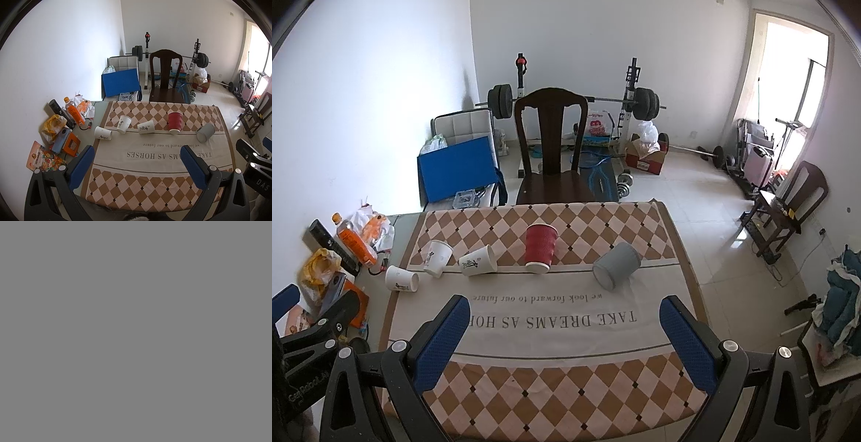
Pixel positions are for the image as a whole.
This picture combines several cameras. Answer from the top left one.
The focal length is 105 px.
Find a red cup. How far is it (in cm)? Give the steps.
Location: (175, 123)
Edges: (174, 134), (175, 111)
Size in the image = √((175 - 174)² + (134 - 111)²) = 23 px
Physical size ≈ 12.6 cm
Distance = focal length · physical size / size in the image = 105 · 12.6 / 23 = 57.5 cm
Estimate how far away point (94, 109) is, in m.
0.74
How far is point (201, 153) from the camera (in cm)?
47.4
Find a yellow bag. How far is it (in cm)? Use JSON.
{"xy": [54, 125], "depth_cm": 45.8}
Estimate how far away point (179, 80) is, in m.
1.89
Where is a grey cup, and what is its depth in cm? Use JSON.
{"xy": [205, 132], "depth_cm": 47.0}
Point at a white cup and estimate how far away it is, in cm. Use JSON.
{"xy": [103, 133], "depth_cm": 53.7}
